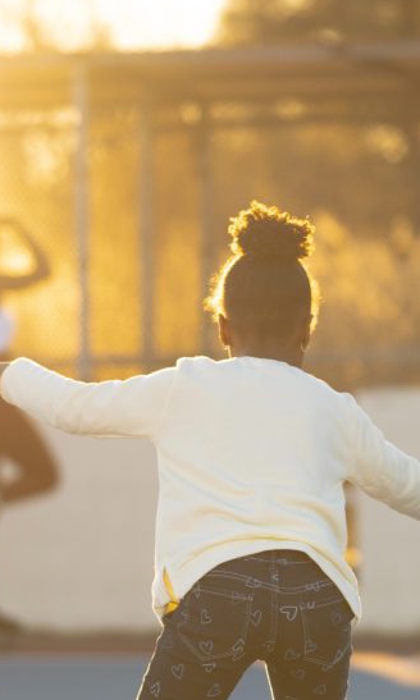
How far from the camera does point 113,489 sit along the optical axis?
588 inches

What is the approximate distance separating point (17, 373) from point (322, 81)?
37.7 feet

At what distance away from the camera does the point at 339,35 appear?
110 ft

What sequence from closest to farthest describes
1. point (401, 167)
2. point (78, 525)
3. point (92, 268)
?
point (78, 525) → point (92, 268) → point (401, 167)

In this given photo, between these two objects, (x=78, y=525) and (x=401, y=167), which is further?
(x=401, y=167)

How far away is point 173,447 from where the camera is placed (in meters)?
5.25

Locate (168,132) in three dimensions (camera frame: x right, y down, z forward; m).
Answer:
(-0.26, -1.38, 17.32)

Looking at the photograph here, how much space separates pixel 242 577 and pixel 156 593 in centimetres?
18

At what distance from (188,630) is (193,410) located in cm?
43

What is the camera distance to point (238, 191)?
24.0 metres

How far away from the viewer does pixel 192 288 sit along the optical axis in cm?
1730

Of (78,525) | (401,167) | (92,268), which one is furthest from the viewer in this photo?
(401,167)

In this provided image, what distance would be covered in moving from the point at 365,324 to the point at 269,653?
46.3 ft

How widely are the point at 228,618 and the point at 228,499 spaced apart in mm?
232

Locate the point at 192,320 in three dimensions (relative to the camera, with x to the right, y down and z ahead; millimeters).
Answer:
(-108, -184, 17015)

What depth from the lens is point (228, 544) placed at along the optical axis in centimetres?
515

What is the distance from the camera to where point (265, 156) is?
933 inches

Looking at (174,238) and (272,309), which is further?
(174,238)

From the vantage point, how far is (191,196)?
2019cm

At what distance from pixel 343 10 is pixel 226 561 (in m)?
30.1

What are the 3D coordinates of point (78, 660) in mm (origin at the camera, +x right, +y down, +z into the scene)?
(-643, 1525, 13311)

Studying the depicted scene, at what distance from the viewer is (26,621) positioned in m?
14.9

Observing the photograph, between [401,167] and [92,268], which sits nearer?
[92,268]
